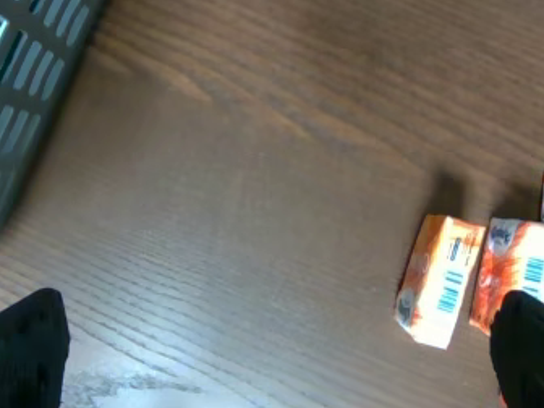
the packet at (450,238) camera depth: 31 centimeters.
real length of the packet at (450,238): 7 centimeters.
